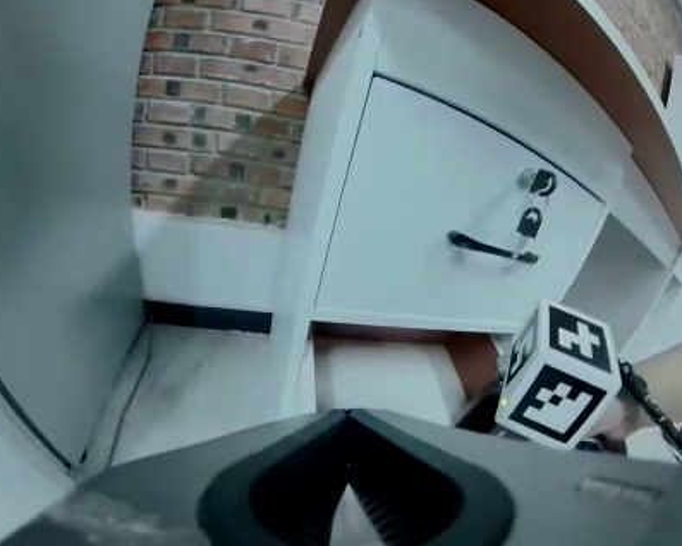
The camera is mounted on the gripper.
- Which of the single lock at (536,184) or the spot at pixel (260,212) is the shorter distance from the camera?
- The single lock at (536,184) is closest.
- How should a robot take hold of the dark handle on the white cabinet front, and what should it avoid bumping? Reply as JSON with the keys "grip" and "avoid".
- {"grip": "close the fingers around the bar of the handle", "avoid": "the keys hanging from the lock"}
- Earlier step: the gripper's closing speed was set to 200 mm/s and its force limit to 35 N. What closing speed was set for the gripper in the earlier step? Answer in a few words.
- 200 mm/s
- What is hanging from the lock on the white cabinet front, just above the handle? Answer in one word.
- Keys
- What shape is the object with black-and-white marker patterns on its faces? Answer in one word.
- Cube
